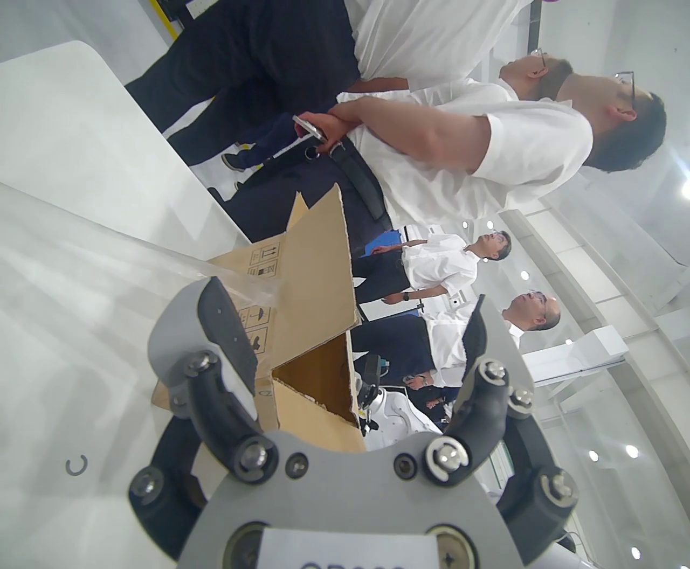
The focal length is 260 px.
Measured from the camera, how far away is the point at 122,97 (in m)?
0.356

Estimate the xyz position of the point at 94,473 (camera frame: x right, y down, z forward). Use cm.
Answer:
(-24.0, 17.7, 21.8)

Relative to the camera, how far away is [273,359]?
262 millimetres

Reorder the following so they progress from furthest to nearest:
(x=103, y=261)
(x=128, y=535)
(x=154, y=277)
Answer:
(x=154, y=277), (x=103, y=261), (x=128, y=535)

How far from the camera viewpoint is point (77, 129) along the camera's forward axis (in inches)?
11.17

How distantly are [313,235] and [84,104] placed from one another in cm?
34.1

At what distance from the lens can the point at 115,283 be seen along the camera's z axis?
0.293m

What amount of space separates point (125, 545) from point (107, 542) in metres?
0.021

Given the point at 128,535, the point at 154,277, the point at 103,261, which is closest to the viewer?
the point at 128,535

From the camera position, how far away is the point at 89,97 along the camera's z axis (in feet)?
0.998

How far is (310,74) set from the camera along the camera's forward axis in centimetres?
66.3

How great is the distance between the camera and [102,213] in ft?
0.966

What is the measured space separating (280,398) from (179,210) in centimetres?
36.1

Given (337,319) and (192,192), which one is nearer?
(337,319)

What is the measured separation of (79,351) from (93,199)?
18.0 cm

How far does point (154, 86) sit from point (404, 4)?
2.283 ft

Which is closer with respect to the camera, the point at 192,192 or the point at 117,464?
the point at 117,464

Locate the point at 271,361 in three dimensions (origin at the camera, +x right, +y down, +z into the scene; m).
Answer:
(-0.079, 0.078, 0.261)

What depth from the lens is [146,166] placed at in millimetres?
375

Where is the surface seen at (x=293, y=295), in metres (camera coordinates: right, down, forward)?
(-0.064, 0.012, 0.298)

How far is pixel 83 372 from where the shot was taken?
0.237m

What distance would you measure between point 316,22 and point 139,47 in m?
1.366

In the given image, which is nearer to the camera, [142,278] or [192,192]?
[142,278]
